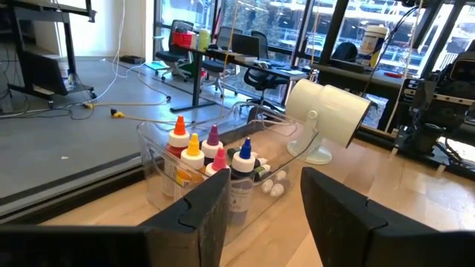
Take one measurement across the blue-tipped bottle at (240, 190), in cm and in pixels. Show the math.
Physical size ≈ 10.5 cm
Opposite edges: (237, 225), (245, 140)
Size in the image = √((245 − 237)² + (225 − 140)²) = 85 px
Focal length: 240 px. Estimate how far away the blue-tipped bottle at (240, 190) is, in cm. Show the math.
Distance = focal length × physical size ÷ size in the image = 240 × 10.5 ÷ 85 = 29.6 cm
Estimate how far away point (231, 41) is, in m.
2.427
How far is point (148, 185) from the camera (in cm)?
32.7
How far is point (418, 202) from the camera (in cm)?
45.6
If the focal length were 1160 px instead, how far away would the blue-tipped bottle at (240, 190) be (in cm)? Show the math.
Distance = focal length × physical size ÷ size in the image = 1160 × 10.5 ÷ 85 = 143.3 cm
